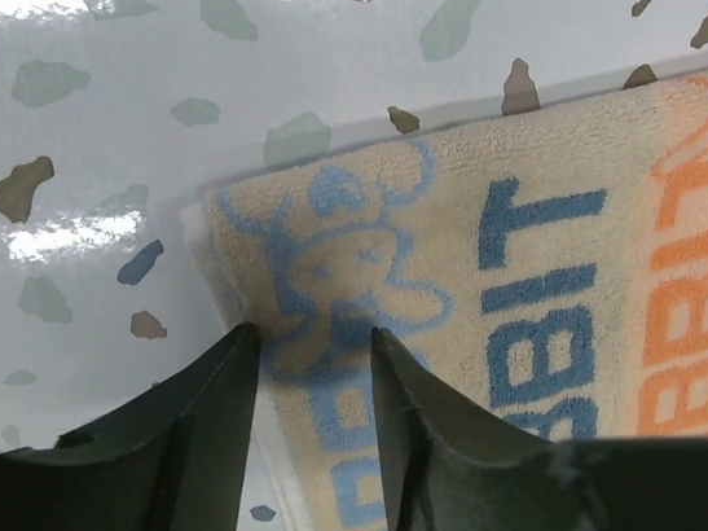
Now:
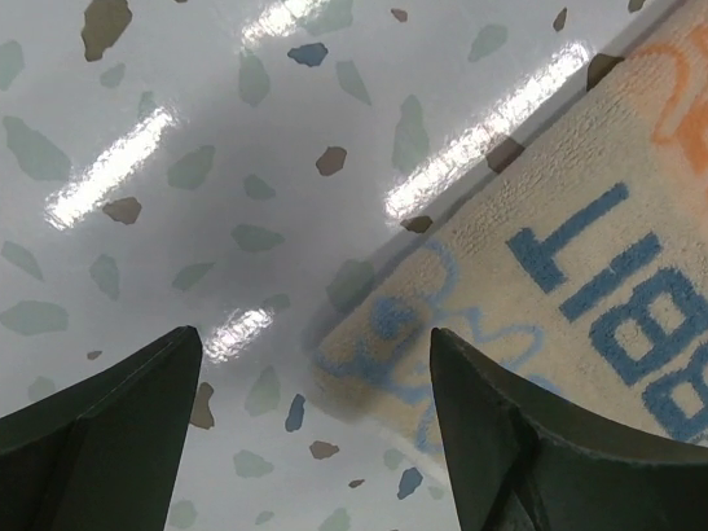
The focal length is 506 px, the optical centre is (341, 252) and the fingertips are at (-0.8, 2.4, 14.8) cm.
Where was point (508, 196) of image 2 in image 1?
[519, 135]
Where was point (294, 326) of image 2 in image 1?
[204, 152]
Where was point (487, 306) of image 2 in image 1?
[424, 244]
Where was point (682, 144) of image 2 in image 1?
[665, 190]
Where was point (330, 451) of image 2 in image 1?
[155, 332]
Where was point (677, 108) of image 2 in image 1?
[690, 147]
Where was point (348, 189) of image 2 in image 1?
[363, 30]
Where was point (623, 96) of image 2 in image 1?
[662, 105]
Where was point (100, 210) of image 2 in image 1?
out of view
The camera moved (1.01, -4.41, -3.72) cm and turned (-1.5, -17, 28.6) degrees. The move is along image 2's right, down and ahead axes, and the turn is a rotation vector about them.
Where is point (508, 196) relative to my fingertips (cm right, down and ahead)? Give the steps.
Same point in image 1: (519, 135)
Lens distortion: small
With the camera's turn undone = (519, 135) rotated by (1.5, 17, -28.6) degrees = (608, -19)
Parallax in y = -19 - 196 = -215 px
Pixels from centre = -19 - 252 = -271 px
Depth = (focal length · move down - pixels from centre · move ahead) / parallax = (506 · (-4.41) - (-271) · (-3.72)) / (-215) = (-2231.46 - 1008.12) / (-215) = -3239.58 / (-215) = 15.1 cm
Right of the camera = (x - centre x) · depth / focal length = (508 - 341) · 15.1 / 506 = 5.0 cm
Down from the camera = (y - centre y) · depth / focal length = (196 - 252) · 15.1 / 506 = -1.7 cm
From the fingertips = (right, down, depth) - fingertips = (5.0, -1.7, 15.1) - (-0.8, 2.4, 14.8) = (5.8, -4.1, 0.3) cm
Between the fingers? no
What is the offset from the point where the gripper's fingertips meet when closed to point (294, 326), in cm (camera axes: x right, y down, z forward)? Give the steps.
Same point in image 1: (204, 152)
Lens distortion: small
With the camera's turn undone = (204, 152) rotated by (1.5, 17, -28.6) degrees = (319, 182)
Parallax in y = 182 - 326 = -144 px
Pixels from centre = 182 - 252 = -70 px
Depth = (focal length · move down - pixels from centre · move ahead) / parallax = (506 · (-4.41) - (-70) · (-3.72)) / (-144) = (-2231.46 - 260.4) / (-144) = -2491.86 / (-144) = 17.3 cm
Right of the camera = (x - centre x) · depth / focal length = (294 - 341) · 17.3 / 506 = -1.6 cm
Down from the camera = (y - centre y) · depth / focal length = (326 - 252) · 17.3 / 506 = 2.5 cm
From the fingertips = (right, down, depth) - fingertips = (-1.6, 2.5, 17.3) - (-0.8, 2.4, 14.8) = (-0.8, 0.1, 2.5) cm
Between the fingers? no
